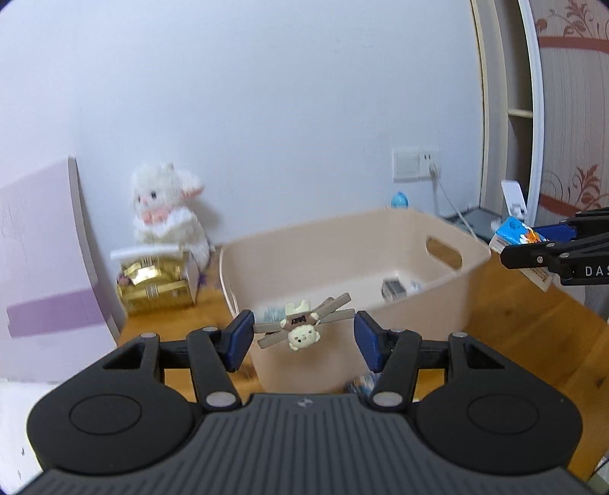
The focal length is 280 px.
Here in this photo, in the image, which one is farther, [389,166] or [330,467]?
[389,166]

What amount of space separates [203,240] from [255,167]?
20.3 cm

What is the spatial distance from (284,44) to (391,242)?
1.633 feet

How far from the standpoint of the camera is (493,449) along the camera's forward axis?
0.119 ft

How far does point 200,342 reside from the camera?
9.0 centimetres

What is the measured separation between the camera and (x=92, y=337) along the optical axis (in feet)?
1.692

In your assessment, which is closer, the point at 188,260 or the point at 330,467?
the point at 330,467

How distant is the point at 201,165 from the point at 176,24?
34.9cm

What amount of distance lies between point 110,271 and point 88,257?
0.099 m

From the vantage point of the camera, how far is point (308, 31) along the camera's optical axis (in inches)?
20.73

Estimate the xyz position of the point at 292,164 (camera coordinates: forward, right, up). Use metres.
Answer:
(0.647, -0.030, 0.196)

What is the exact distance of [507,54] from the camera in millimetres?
630

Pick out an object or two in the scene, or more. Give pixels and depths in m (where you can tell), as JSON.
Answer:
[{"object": "wooden table", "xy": [533, 328], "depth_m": 0.300}, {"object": "gold box", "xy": [156, 286], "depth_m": 0.418}, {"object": "small dark packet", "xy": [394, 289]}, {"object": "beige plastic bin", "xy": [343, 263], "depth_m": 0.438}, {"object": "white plush cat", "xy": [168, 206], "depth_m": 0.491}, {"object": "small cream animal hair clip", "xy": [303, 324], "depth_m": 0.146}]

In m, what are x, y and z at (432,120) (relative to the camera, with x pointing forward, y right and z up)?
(0.710, 0.372, 0.370)

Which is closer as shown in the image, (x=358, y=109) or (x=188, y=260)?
(x=188, y=260)

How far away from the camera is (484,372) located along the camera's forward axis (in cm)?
6.2

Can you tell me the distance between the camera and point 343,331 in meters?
0.220

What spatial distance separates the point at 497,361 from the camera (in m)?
0.068
